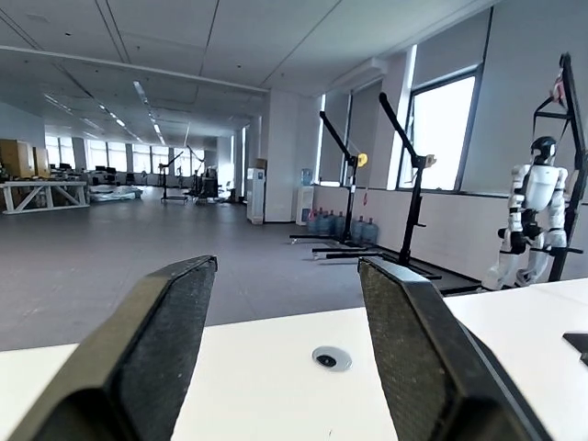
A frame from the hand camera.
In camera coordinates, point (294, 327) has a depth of 19 in.
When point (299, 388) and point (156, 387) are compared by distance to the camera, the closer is point (156, 387).
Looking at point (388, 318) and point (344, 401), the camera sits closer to point (388, 318).
